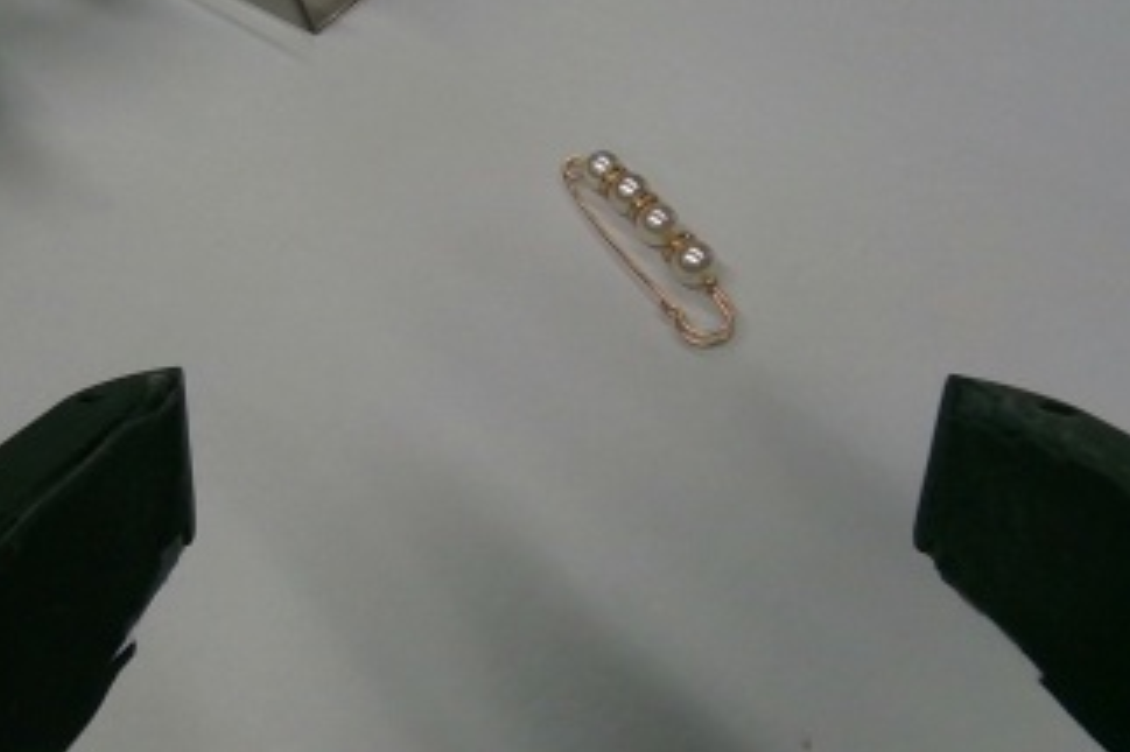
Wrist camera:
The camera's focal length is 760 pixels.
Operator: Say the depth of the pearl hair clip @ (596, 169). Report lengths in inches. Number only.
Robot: 8.7
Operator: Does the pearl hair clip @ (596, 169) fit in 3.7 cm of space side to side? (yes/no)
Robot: Yes.
